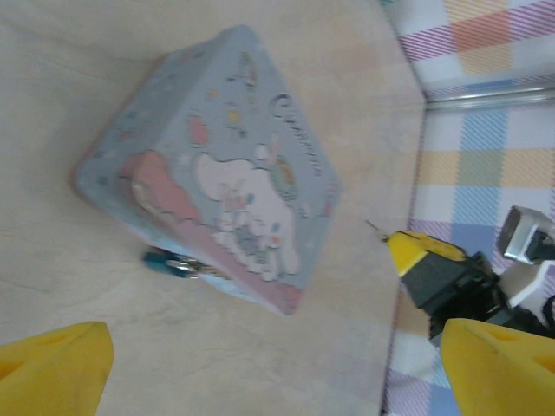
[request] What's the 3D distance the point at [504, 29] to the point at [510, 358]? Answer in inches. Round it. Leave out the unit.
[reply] 29
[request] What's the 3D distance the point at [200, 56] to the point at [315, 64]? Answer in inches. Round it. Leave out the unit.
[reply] 10
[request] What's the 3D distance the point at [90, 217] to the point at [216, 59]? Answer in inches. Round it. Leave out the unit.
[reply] 5
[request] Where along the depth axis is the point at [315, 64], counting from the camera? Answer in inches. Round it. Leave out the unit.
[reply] 16
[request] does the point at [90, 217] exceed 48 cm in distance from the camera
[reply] No
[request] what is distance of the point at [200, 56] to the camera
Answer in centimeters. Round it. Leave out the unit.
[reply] 19
